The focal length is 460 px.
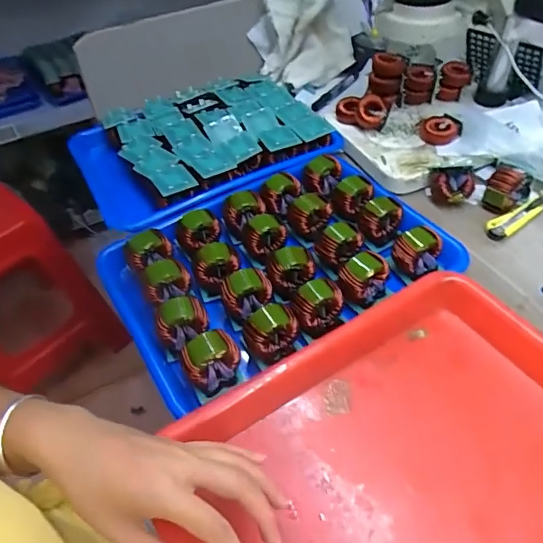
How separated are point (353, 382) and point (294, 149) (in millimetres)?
330

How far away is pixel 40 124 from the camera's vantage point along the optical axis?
1.49 meters

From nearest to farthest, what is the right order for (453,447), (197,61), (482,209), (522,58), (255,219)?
(453,447) < (255,219) < (482,209) < (522,58) < (197,61)

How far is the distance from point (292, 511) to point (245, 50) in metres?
0.78

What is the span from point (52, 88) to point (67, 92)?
0.06 meters

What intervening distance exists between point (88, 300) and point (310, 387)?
0.98m

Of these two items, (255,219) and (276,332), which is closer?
(276,332)

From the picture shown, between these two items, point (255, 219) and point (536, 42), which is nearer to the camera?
point (255, 219)

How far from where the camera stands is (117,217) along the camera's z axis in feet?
1.81

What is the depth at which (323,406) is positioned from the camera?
39.2 centimetres

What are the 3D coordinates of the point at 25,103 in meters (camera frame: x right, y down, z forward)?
(-0.775, -0.529, 1.454)

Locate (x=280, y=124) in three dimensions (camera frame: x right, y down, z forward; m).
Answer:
(0.013, -0.205, 0.643)

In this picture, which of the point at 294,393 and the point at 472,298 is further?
the point at 472,298

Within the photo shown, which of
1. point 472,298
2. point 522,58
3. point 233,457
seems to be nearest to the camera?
point 233,457

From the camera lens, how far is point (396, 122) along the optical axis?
0.66 meters

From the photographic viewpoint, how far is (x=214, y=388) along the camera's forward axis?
397mm

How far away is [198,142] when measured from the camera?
0.62m

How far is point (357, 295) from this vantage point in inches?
17.50

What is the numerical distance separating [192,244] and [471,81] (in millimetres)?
485

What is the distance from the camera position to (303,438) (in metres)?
0.38

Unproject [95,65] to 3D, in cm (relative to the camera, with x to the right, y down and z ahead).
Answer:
(-37.5, -44.0, 98.7)

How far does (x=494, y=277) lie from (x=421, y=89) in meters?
0.33

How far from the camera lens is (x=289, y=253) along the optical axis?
1.501 ft
